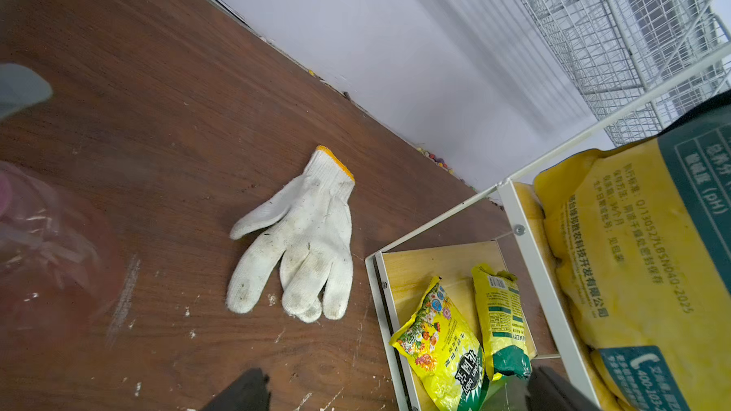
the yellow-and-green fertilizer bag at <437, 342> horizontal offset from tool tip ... right by 4.8 centimeters
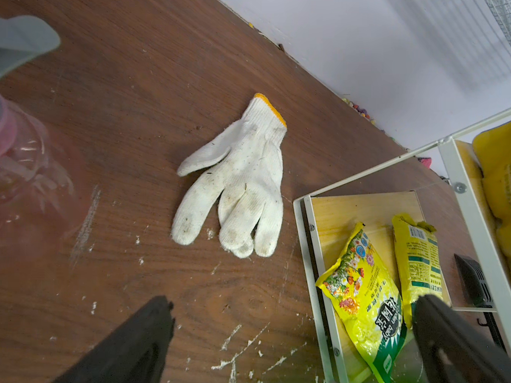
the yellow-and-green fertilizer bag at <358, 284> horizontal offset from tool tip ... right by 7.7 centimeters
